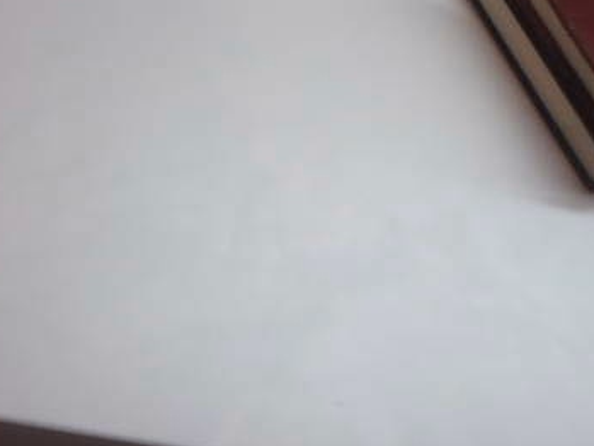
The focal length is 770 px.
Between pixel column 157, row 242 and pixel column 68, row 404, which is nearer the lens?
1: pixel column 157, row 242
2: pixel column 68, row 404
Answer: 2
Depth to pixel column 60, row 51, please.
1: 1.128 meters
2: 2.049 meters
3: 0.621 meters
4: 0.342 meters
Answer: 4
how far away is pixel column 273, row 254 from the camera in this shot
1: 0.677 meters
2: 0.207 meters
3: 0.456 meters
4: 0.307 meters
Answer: 4
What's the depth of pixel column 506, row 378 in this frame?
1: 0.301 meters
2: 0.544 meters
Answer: 1
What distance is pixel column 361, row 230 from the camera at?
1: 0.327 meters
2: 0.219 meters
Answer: 1
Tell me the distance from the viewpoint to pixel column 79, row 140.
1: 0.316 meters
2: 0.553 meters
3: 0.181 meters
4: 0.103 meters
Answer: 1
